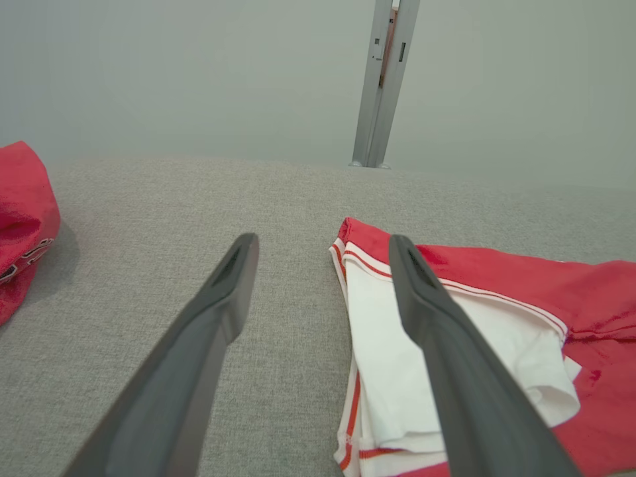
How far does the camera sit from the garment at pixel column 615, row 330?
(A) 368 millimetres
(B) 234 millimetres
(B) 234 millimetres
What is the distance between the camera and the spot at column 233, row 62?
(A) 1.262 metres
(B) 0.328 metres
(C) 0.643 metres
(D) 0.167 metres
(C) 0.643 metres
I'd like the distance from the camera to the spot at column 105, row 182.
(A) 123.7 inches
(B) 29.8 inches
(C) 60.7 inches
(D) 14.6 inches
(D) 14.6 inches
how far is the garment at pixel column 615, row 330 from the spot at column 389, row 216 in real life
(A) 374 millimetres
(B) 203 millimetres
(B) 203 millimetres
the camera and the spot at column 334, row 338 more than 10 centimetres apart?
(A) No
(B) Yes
(B) Yes
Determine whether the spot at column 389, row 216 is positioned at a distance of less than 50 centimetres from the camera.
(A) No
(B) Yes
(B) Yes
